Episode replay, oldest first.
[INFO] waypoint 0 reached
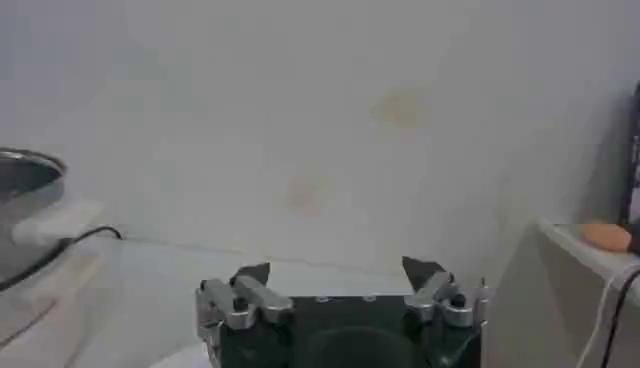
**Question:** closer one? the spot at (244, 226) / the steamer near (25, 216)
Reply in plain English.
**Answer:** The closer one is the steamer near (25, 216).

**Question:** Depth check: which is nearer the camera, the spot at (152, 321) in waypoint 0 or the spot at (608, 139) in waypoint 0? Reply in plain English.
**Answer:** The spot at (152, 321) in waypoint 0 is nearer the lens.

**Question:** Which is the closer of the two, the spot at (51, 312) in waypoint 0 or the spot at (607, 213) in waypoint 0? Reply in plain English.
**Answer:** The closer one is the spot at (51, 312) in waypoint 0.

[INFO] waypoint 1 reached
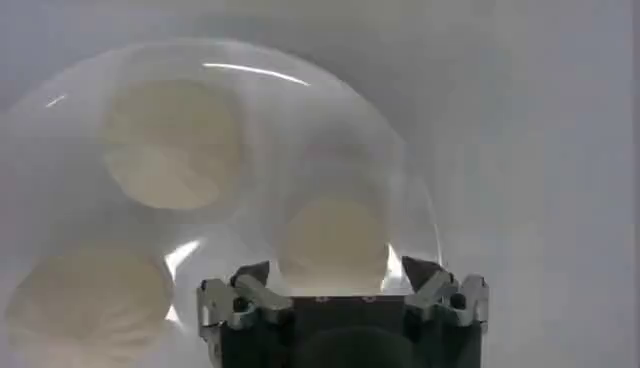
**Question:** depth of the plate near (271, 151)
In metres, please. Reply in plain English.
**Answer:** Maybe 0.227 meters.

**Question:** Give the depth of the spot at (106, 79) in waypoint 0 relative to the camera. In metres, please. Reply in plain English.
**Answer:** It's about 0.565 meters away.

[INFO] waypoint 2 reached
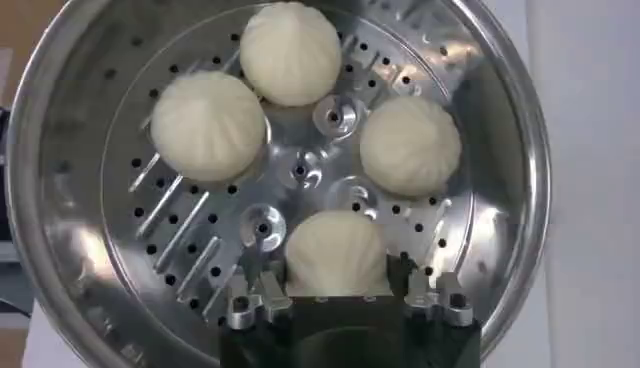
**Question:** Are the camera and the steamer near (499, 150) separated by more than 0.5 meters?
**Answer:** no

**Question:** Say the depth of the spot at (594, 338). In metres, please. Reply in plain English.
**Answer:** Roughly 0.362 meters from the viewpoint.

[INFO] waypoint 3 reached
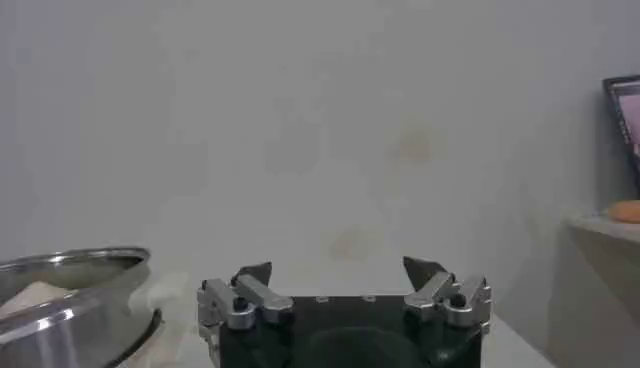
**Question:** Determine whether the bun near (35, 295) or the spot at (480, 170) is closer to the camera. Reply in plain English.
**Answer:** The bun near (35, 295).

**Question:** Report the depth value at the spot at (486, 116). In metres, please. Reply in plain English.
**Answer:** Depth: 0.625 meters.

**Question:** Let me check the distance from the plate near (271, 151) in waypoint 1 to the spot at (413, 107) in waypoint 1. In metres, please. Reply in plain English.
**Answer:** ~0.114 meters

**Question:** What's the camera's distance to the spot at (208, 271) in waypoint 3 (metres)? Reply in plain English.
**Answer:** Looks like 0.644 meters.

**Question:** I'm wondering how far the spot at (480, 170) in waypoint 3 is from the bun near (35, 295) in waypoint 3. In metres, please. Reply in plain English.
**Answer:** My estimate is 0.709 meters.

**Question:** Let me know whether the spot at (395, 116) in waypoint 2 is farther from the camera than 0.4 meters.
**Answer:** no

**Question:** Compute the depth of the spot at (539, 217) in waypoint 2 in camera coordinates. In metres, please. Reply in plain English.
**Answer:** I'd say 0.187 meters.

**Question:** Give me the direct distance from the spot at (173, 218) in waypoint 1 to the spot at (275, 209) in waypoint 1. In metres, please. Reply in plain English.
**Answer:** My estimate is 0.068 meters.

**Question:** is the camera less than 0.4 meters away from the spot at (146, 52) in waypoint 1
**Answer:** yes

